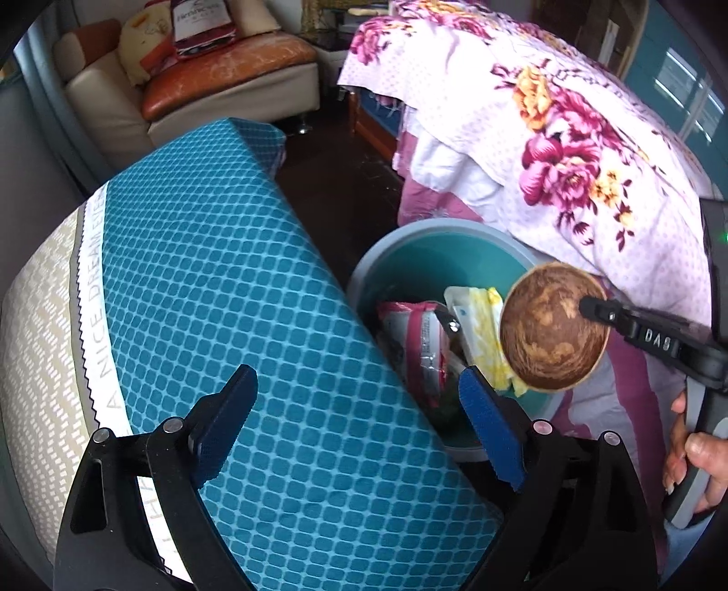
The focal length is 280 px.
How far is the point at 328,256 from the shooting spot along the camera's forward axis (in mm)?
841

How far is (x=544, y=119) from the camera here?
8.85 inches

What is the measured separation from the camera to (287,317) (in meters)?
0.17

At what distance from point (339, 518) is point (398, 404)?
3.14 inches

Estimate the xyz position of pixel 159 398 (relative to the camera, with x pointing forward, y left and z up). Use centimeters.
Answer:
(14.8, 13.5, -7.1)

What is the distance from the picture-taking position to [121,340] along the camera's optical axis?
16.3cm

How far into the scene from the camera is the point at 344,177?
0.96 metres

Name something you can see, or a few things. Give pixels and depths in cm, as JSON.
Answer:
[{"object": "pink snack wrapper", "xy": [410, 337], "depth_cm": 25.6}, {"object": "sofa", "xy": [205, 91], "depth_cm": 62.8}, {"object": "round grey bin", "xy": [437, 225], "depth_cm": 27.5}, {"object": "floral pink blanket", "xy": [569, 137], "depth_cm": 21.7}, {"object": "teal quilted cushion", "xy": [228, 273], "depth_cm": 18.8}, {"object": "shell", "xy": [553, 328], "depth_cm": 19.5}]

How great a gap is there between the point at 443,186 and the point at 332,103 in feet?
3.46

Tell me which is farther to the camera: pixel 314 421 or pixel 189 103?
pixel 189 103

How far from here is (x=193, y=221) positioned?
21.0 cm

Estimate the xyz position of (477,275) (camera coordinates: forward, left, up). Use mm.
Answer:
(326, -151, 25)

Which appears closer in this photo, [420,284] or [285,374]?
[285,374]

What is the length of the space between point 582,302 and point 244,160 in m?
0.34

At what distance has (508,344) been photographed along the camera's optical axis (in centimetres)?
20.1

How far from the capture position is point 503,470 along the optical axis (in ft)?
0.21

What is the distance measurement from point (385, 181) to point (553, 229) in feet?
2.45

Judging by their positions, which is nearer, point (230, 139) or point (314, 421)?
point (314, 421)
